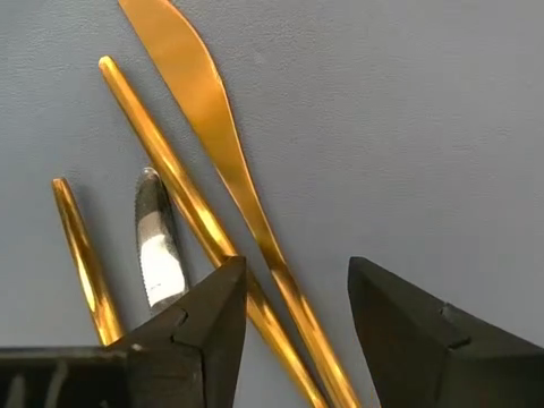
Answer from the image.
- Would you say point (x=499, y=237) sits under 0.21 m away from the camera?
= Yes.
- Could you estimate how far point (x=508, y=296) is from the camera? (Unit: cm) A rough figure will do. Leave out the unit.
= 12
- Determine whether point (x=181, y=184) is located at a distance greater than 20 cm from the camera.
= No.
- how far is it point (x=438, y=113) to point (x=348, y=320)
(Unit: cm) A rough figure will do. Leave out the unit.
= 7
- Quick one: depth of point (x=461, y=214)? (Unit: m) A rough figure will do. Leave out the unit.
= 0.11
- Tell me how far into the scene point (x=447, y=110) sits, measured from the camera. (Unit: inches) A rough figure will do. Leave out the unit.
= 4
